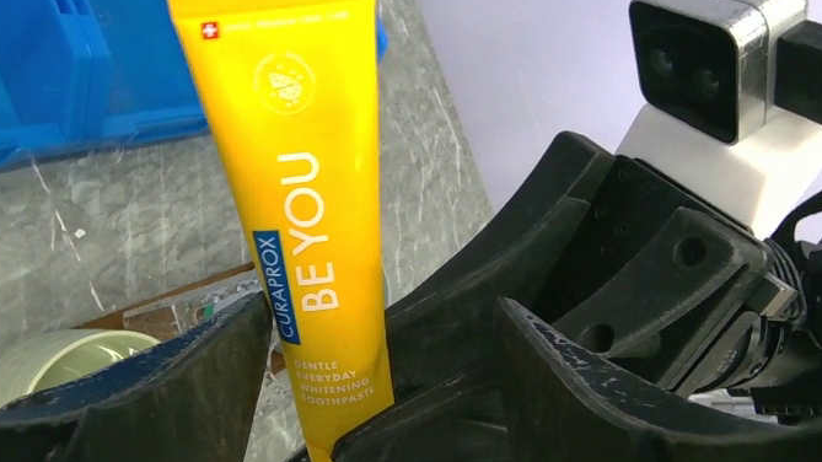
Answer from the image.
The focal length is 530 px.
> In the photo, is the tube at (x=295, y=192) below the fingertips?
no
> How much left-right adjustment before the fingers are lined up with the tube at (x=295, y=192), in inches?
0.7 inches to the left
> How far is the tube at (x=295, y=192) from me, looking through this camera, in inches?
approx. 4.6 inches
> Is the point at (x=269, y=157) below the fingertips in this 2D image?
no
